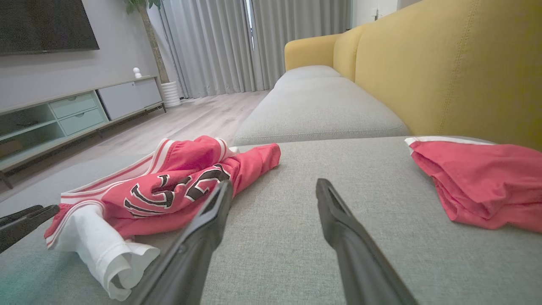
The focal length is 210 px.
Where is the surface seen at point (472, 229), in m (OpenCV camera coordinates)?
(0.203, 0.061, 0.202)

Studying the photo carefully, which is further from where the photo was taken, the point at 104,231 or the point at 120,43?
the point at 120,43

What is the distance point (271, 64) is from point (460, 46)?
334.5cm

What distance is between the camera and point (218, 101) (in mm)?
3255

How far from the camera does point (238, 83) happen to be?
3.65m

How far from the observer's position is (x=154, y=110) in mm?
3102

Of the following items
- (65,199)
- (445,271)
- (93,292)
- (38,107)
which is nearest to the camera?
(445,271)

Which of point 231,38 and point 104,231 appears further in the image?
point 231,38

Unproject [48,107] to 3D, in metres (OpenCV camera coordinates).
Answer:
(-1.764, -0.492, 1.570)

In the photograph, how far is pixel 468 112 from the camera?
1.572 ft

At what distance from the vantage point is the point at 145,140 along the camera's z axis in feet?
6.30

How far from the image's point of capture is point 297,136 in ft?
2.04

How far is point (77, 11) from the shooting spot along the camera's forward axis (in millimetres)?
1961

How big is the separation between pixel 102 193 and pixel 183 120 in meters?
2.33

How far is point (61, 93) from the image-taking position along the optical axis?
74.92 inches

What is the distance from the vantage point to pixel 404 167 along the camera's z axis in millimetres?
307

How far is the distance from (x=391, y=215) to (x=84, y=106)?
8.320ft

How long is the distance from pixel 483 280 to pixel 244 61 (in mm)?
3864

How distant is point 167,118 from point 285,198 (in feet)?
9.01

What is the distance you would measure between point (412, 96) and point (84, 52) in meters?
3.03

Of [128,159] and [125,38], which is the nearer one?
[128,159]

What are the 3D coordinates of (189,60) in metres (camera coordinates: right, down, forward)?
(-1.409, -1.891, 3.583)

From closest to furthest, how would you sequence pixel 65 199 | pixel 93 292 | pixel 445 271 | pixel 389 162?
pixel 445 271 < pixel 93 292 < pixel 65 199 < pixel 389 162
